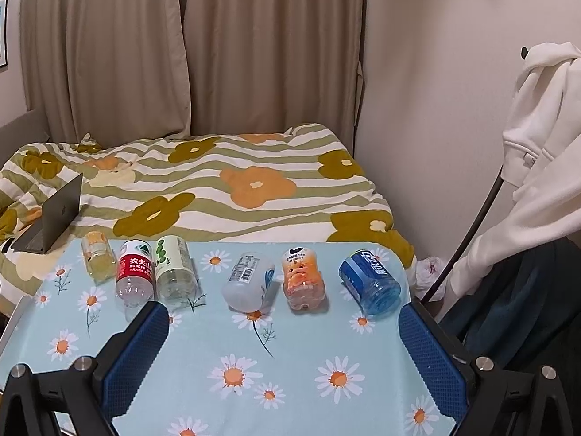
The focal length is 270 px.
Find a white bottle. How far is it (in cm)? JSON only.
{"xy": [245, 288], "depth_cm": 36.3}
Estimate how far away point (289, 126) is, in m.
1.65
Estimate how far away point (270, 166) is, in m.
1.16
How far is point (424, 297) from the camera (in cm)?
66.2
